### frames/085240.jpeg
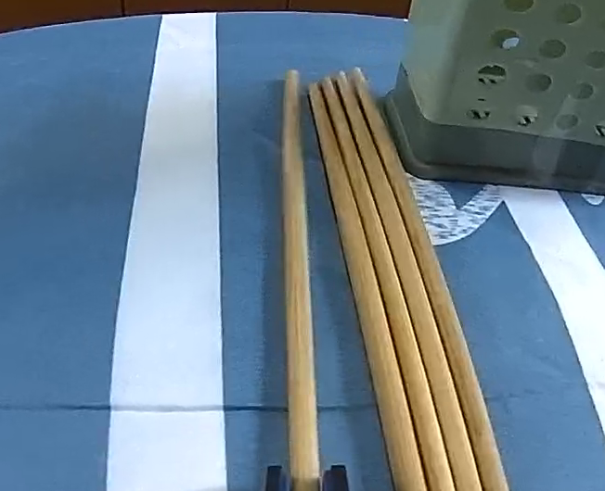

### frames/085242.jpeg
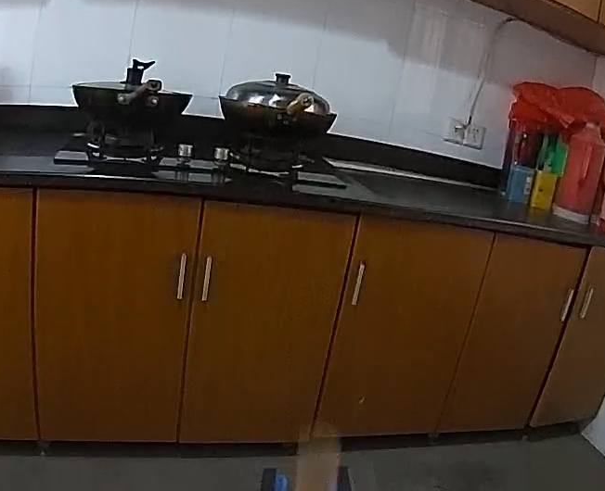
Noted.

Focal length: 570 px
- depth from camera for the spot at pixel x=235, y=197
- Approximately 126.7 cm.
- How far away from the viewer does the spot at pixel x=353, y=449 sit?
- Looks like 162.5 cm.
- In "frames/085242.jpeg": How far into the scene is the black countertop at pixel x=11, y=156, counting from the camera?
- Depth: 124.6 cm.
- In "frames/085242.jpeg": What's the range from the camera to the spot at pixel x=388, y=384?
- Somewhere near 155.0 cm.
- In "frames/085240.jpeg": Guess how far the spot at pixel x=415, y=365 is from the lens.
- Roughly 14.0 cm.
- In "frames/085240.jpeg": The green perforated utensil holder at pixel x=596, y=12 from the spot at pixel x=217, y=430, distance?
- ~16.6 cm
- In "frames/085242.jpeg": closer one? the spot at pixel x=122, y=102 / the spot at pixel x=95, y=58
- Looks like the spot at pixel x=122, y=102.
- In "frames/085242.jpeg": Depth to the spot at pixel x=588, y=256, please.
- Close to 161.3 cm.
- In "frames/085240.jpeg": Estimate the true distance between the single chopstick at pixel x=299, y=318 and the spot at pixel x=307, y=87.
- 12.4 cm
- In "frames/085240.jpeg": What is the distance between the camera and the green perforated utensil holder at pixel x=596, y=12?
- 15.3 cm or so.
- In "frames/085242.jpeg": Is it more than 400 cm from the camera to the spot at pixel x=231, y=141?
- no
